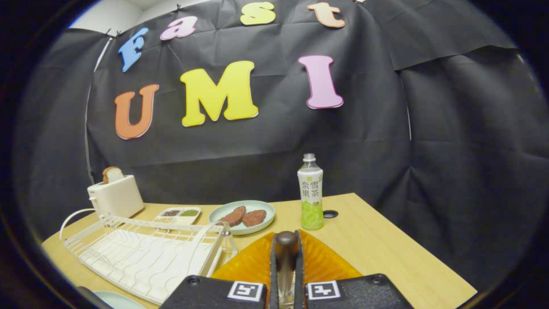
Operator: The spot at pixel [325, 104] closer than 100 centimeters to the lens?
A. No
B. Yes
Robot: B
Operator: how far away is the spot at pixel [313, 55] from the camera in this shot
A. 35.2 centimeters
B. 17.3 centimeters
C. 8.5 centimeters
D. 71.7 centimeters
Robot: D
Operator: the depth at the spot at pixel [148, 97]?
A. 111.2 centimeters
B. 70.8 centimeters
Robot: B
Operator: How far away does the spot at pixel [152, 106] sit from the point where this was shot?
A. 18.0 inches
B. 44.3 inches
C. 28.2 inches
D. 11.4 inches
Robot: C
